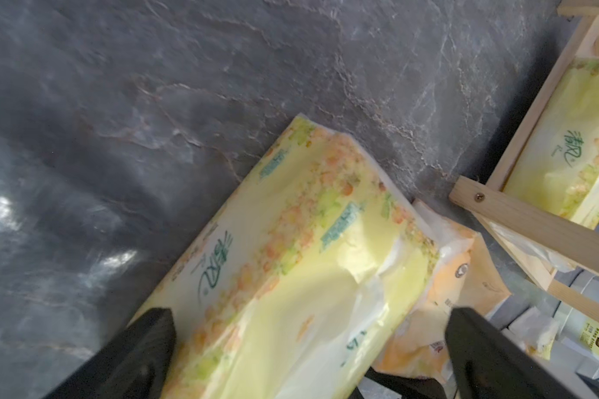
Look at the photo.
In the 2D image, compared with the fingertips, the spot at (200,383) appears lower.
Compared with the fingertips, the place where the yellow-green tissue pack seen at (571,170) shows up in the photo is higher.
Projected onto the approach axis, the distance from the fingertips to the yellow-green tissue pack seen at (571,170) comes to 9.8 centimetres.
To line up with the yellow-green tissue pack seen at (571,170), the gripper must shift right.
